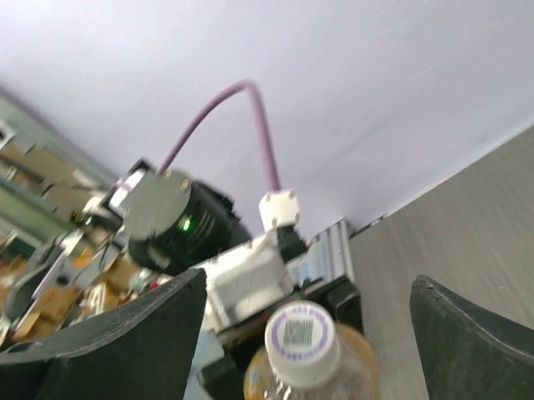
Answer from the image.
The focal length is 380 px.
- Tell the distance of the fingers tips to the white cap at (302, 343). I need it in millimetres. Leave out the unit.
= 25
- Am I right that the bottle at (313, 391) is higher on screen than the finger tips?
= no
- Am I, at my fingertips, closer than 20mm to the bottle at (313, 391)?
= no
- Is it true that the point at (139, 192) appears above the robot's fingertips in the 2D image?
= yes
